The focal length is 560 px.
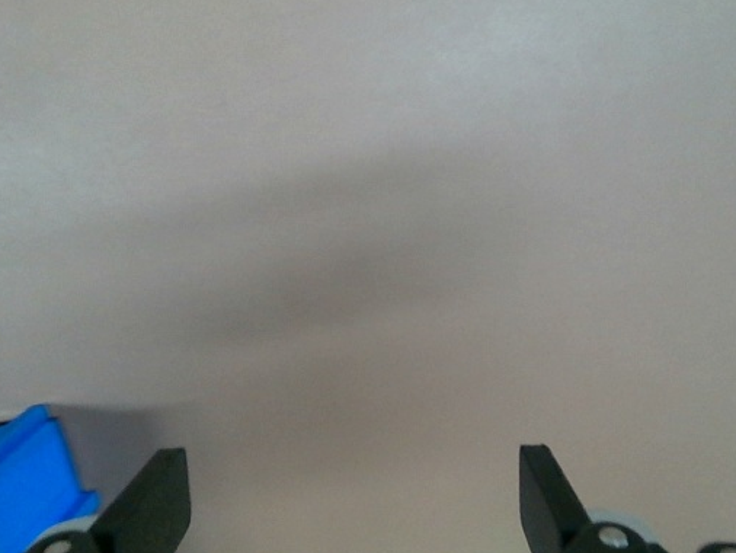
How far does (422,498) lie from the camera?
636 mm

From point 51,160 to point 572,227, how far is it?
51.3 cm

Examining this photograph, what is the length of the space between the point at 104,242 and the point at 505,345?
0.422 meters

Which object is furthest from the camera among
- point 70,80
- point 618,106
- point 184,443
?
point 184,443

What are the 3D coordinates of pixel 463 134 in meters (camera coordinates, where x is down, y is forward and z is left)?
(-0.131, 0.511, -0.088)

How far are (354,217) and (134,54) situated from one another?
0.254 metres

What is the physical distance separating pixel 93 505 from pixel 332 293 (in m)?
0.382

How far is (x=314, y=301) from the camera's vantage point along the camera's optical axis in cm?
57.8

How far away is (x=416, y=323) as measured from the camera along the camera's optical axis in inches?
22.58

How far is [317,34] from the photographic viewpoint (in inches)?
19.62

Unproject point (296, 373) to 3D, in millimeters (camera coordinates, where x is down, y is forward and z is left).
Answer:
(102, 605, 75)

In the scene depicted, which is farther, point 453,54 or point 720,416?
point 720,416

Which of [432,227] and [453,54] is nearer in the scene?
[453,54]

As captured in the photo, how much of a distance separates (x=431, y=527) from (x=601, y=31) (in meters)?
0.544

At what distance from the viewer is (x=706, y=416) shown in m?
0.571

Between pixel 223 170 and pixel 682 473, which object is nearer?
pixel 223 170

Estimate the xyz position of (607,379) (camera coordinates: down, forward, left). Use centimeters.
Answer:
(10.5, 57.0, -24.5)

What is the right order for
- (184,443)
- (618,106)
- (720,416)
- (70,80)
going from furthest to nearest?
(184,443)
(720,416)
(70,80)
(618,106)

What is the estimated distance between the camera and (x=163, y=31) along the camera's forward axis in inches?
20.14

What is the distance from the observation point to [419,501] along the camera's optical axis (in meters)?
0.638

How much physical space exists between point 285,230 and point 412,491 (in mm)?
322

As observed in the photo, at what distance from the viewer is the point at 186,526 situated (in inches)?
6.22

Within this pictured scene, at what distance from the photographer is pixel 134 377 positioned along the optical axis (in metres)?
0.627
